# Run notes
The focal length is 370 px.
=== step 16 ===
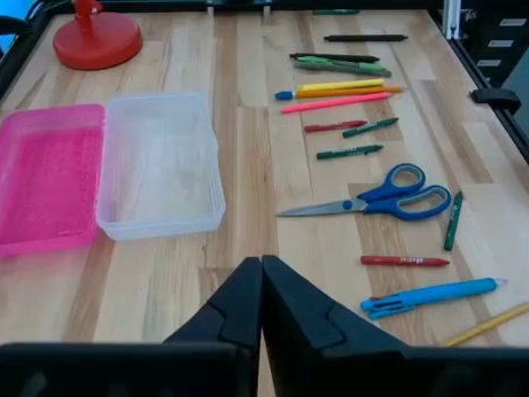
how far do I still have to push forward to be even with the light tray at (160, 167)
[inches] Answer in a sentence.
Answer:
I'd say 13.9 inches.
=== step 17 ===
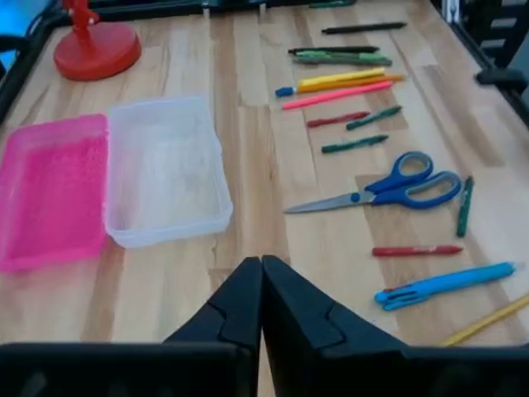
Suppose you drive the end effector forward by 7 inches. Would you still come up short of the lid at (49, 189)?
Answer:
Yes
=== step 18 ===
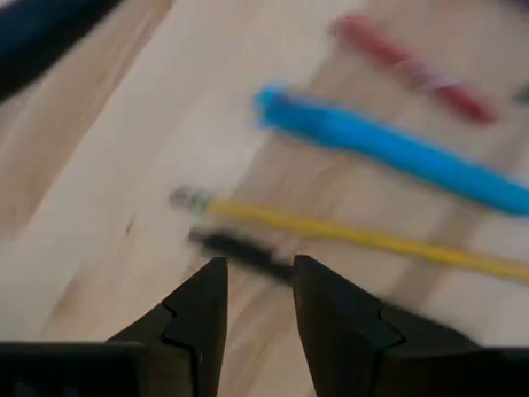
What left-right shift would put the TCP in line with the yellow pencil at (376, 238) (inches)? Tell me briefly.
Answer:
2.4 inches to the right or so.
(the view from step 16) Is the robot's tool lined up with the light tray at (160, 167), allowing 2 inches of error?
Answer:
No
